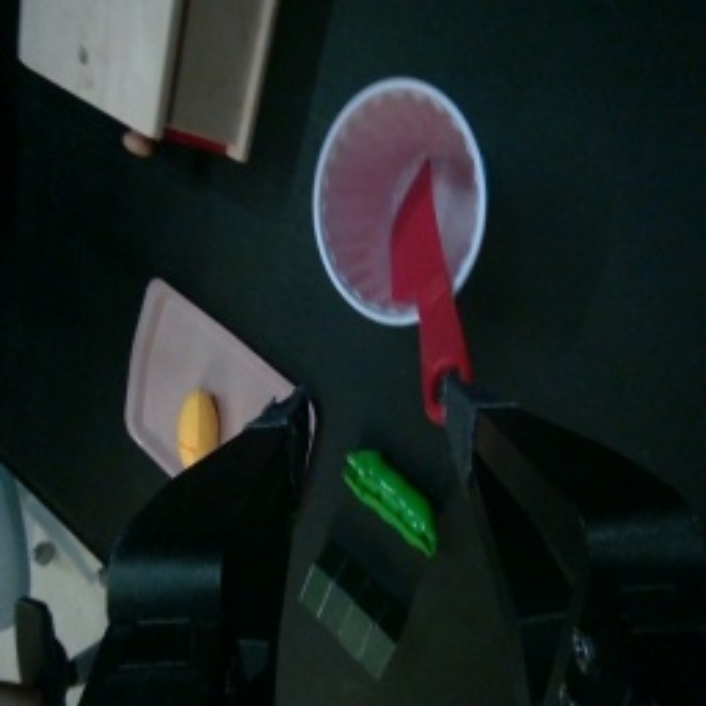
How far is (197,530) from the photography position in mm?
74

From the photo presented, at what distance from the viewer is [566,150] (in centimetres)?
29.5

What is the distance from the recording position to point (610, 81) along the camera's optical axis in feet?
0.920

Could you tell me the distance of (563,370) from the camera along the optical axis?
31.3 centimetres

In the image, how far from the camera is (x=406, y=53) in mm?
328

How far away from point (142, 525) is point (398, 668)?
385 mm

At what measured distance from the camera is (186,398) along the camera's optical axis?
454 millimetres

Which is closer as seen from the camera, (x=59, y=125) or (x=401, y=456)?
(x=401, y=456)

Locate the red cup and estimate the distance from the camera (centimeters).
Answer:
(401, 197), 33.1 centimeters

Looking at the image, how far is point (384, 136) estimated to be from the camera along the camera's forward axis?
0.275 meters

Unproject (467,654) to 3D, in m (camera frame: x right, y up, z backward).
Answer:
(0.096, -0.195, -0.369)

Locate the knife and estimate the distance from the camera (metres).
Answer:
[426,279], 0.243 metres

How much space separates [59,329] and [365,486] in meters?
0.416

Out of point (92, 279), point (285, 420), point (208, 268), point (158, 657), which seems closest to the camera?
point (158, 657)

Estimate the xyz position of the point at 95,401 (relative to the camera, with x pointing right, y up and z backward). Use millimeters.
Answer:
(-311, -45, -514)

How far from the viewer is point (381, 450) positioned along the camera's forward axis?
37.7 cm

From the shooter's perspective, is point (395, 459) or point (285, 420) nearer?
point (285, 420)

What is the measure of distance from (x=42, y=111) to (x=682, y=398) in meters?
0.652

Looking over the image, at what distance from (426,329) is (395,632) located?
240 millimetres
